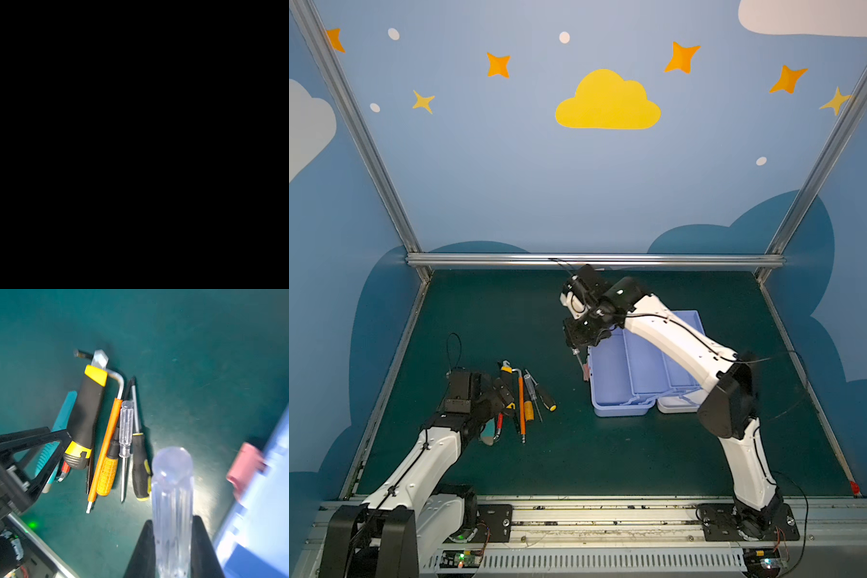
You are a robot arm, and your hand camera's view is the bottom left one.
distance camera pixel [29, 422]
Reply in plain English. Pixel [29, 422] sits 36.0 centimetres from the camera.
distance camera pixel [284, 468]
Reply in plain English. Pixel [284, 468] sits 20.8 centimetres from the camera.
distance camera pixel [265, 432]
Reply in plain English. Pixel [265, 432] sits 21.2 centimetres from the camera.
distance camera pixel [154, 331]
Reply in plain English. Pixel [154, 331] sits 25.0 centimetres from the camera.
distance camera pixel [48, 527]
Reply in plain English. Pixel [48, 527] sits 37.3 centimetres from the camera.
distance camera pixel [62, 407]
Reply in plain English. Pixel [62, 407] sits 31.3 centimetres from the camera.
